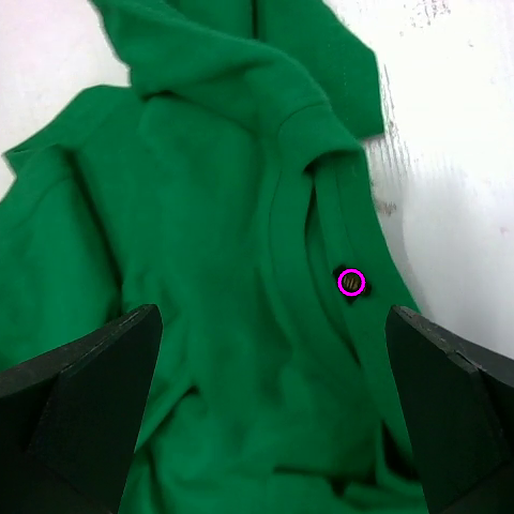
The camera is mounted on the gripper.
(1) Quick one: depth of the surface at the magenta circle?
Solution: around 19.0 cm
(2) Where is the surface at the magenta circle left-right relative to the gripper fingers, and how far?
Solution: right 3.6 cm
